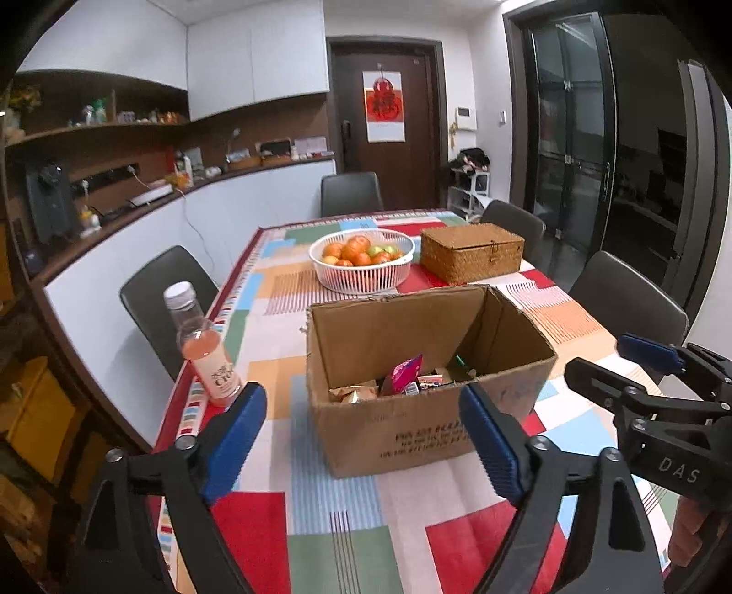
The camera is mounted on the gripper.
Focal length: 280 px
Depth to the spot at (140, 227), please. Answer in centimetres. A rough figure will do.
89 cm

How far away does the spot at (216, 345) sit from the point where this was shot (centimetres)? A rough figure will do.
35 cm

Roughly how far is the spot at (396, 397) from the spot at (216, 345) in the actual scene (centimetres)? A rough figure will do.
27 cm

From the camera, how far is the spot at (293, 204) (centimetres)? A rough figure will do.
190 cm

